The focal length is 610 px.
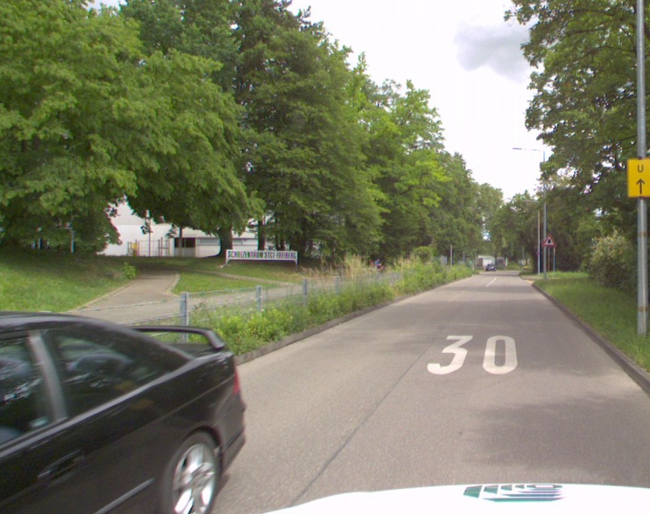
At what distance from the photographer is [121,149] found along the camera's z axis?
78.4ft

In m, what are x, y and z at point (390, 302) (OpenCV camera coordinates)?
(2.27, 1.50, 20.63)

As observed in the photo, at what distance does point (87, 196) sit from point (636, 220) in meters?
17.7

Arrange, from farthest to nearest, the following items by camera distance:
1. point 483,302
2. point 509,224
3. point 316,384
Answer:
point 509,224 → point 483,302 → point 316,384

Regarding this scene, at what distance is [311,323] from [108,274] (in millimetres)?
14488

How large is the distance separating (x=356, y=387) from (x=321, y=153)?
3555 centimetres

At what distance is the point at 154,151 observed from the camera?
2862 cm

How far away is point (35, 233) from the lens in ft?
76.9

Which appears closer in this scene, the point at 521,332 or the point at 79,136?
the point at 521,332

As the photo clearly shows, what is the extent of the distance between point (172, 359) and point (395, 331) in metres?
9.38

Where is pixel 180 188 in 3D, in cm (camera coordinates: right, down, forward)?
(-583, -297, 2954)

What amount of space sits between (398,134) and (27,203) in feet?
111

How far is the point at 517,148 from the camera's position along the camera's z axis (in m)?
35.5

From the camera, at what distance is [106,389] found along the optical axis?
4139 mm

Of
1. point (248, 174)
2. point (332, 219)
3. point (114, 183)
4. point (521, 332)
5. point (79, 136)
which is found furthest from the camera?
point (248, 174)

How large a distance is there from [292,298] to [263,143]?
23631 millimetres

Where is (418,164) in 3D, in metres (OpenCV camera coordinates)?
(7.90, -7.49, 50.17)

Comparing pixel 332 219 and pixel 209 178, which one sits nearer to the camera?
pixel 209 178

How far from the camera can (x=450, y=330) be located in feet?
41.1

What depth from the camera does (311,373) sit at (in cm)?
848

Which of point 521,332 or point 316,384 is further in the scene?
point 521,332

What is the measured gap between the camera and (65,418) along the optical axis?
3354 millimetres

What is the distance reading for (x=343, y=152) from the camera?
36.3 metres
